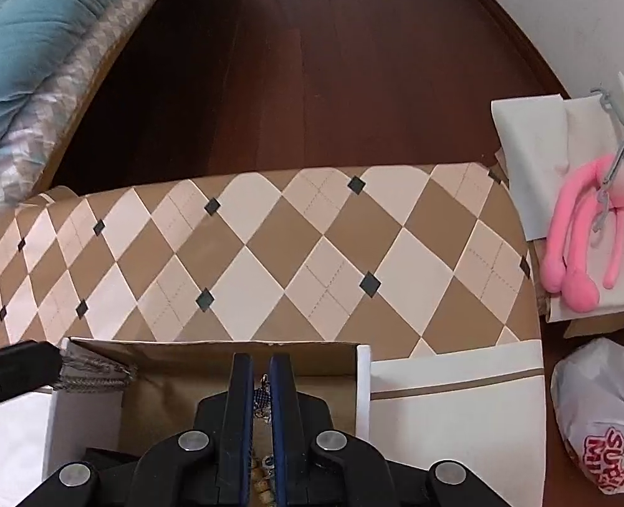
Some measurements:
Estimate, in the real 3D scene, the distance from the spot at [169, 368] to the spot at [286, 449]. (in centimeters) Digits only.
19.1

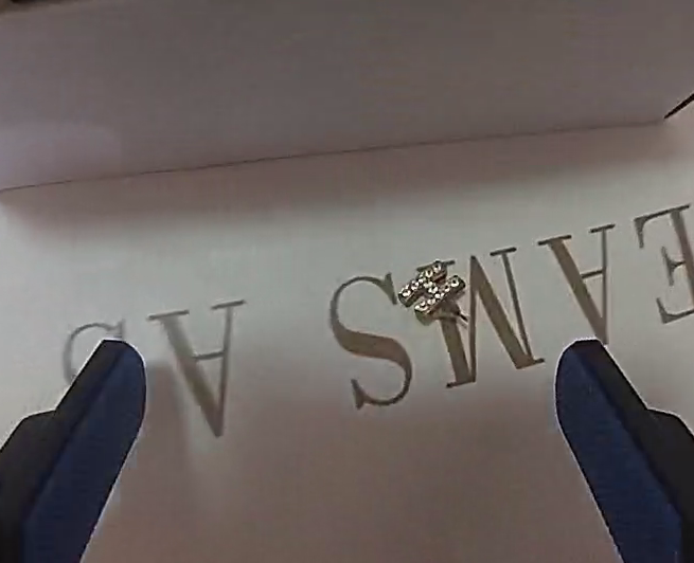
Estimate, in the real 3D scene, the distance from the spot at [182, 430] to the spot at [327, 54]. (in centimeters) Digits only.
8.4

